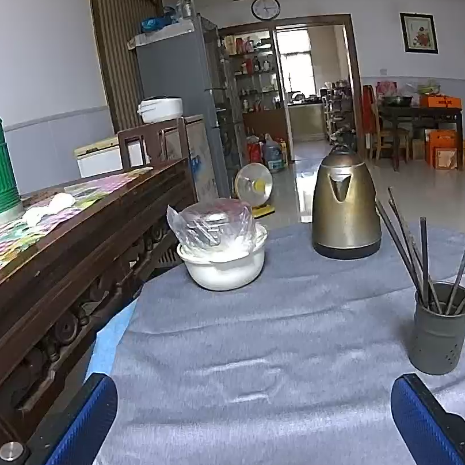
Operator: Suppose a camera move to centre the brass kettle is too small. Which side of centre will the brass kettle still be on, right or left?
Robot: right
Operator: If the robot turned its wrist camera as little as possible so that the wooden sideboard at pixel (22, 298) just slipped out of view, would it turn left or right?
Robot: right
